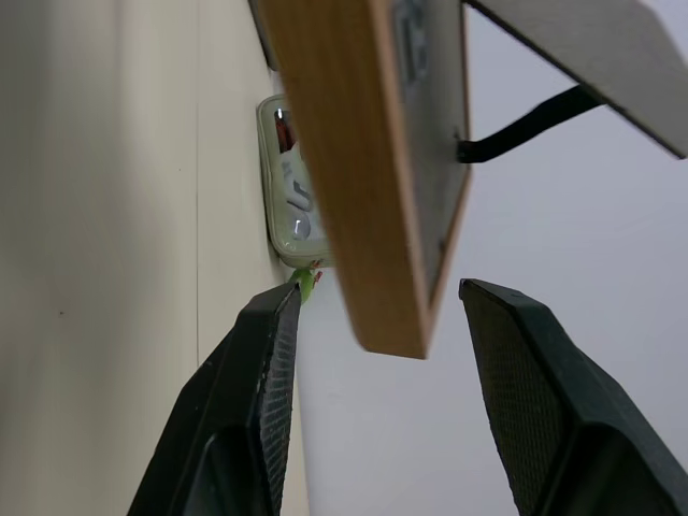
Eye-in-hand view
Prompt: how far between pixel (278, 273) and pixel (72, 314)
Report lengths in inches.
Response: 14.3 inches

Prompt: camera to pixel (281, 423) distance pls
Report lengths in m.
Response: 0.076 meters

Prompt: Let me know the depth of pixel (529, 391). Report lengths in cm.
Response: 6.8 centimeters

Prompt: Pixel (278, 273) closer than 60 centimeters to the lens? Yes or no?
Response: yes

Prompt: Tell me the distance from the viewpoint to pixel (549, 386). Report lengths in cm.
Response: 6.2 centimeters

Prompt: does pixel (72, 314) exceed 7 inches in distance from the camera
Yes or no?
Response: no

